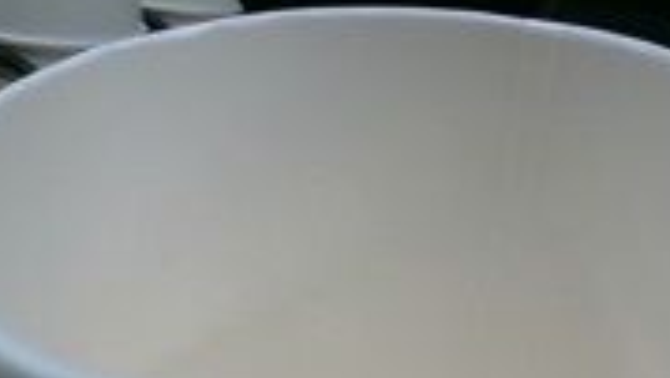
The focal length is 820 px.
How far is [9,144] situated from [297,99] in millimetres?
44

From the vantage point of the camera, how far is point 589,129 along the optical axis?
101 millimetres

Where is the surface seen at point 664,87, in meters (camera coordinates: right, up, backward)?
(0.037, 0.011, -0.093)

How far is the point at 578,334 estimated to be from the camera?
0.104 metres

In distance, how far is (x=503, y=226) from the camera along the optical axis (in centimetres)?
11.1

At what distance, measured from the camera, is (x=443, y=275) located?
4.63 inches

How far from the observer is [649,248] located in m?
0.094

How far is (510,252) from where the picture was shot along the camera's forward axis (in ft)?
0.363

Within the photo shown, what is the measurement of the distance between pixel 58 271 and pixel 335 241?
0.135ft

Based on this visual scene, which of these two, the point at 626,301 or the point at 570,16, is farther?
the point at 570,16

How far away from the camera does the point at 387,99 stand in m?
0.119

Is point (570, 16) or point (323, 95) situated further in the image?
point (570, 16)

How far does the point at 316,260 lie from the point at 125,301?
29mm

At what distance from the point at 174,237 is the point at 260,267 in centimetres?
1.5

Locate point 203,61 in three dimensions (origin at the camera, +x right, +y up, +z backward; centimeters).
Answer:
(-1.7, 1.7, -10.7)

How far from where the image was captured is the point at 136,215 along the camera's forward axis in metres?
0.100
